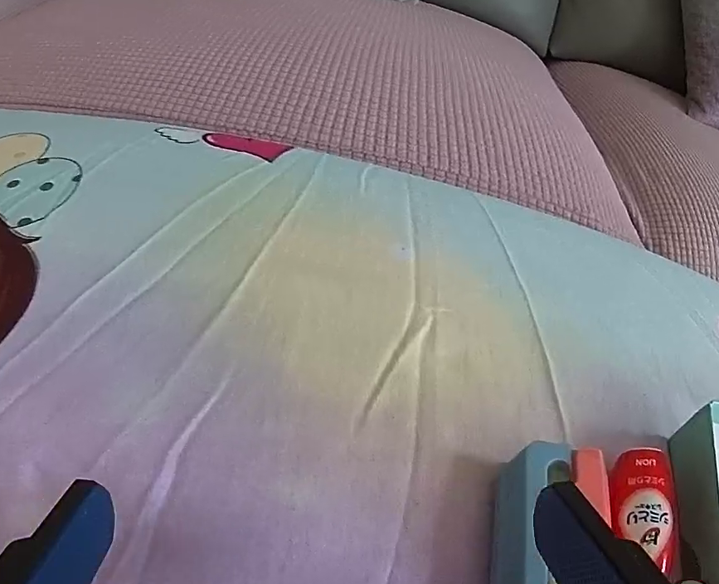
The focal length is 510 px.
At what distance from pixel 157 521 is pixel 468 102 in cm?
38.4

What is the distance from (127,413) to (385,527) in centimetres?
9.3

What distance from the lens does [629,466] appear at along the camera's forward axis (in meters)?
0.163

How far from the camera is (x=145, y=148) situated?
264 millimetres

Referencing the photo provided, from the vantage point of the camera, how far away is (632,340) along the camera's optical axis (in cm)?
22.8

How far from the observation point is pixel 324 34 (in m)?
0.446

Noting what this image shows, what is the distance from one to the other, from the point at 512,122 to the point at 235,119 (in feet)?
0.735

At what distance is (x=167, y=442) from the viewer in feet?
0.493

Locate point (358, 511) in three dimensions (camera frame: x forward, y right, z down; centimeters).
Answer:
(14.9, 0.0, 6.8)

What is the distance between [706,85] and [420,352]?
70.3cm

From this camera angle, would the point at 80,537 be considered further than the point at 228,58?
No

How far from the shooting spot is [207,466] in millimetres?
148

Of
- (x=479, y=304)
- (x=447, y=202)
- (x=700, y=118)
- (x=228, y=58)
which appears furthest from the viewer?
(x=700, y=118)

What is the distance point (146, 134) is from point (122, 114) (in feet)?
0.214

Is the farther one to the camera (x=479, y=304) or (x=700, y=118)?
(x=700, y=118)

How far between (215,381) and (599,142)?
51.5 cm

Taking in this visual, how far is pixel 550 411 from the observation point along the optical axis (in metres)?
0.190

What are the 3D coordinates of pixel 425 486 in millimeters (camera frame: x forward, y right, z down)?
(159, 23, 64)

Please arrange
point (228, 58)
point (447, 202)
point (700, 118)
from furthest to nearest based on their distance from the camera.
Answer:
point (700, 118), point (228, 58), point (447, 202)

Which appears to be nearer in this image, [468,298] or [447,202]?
[468,298]

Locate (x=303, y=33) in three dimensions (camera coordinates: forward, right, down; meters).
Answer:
(0.440, -0.048, -0.247)

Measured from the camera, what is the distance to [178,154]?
0.860 ft

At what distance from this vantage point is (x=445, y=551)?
14.5 cm
